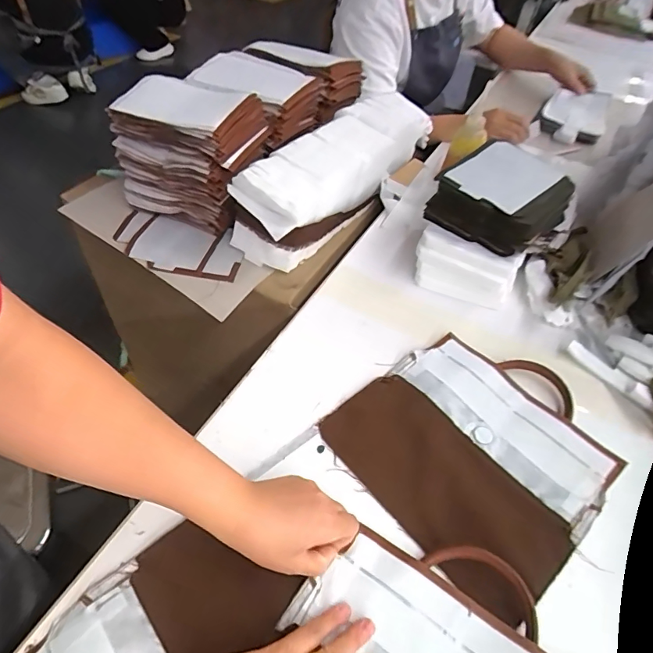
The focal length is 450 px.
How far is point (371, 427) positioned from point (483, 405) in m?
0.13

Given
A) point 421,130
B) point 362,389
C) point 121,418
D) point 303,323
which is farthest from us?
point 421,130

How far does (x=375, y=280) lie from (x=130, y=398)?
1.389 ft

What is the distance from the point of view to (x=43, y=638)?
0.35 meters

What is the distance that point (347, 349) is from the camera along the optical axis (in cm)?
56.7

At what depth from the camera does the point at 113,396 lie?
308mm

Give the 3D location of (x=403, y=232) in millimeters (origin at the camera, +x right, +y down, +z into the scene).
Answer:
(125, -153, 738)

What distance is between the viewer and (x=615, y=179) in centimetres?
69.3

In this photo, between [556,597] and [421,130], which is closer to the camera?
[556,597]

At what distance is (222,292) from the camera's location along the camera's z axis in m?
0.66

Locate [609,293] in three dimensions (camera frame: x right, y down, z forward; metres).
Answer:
(0.358, -0.042, 0.574)

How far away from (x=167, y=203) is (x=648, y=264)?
0.67 m

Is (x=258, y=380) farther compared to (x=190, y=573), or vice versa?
(x=258, y=380)

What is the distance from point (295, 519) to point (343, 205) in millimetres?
457

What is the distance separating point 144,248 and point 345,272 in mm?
306

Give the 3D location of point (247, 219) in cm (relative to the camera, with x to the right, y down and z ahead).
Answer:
(-11.6, -15.7, 66.3)

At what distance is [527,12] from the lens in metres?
1.43

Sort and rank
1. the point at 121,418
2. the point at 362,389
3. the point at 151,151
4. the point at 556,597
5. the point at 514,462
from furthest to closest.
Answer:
the point at 151,151 → the point at 362,389 → the point at 514,462 → the point at 556,597 → the point at 121,418

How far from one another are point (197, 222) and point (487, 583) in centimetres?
61.6

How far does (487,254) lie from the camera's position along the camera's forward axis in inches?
23.39

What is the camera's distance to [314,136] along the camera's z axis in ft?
2.27

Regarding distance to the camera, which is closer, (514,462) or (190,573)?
(190,573)

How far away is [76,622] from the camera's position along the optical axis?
1.153 feet
